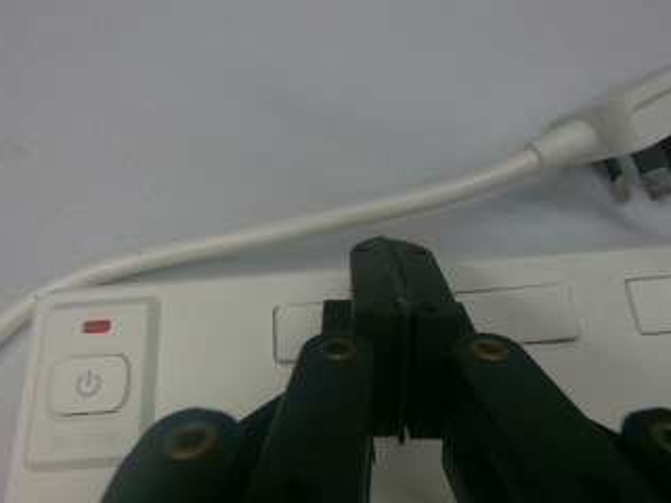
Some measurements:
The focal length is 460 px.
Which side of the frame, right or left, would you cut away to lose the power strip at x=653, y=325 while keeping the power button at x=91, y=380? right
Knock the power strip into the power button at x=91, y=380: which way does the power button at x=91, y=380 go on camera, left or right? left
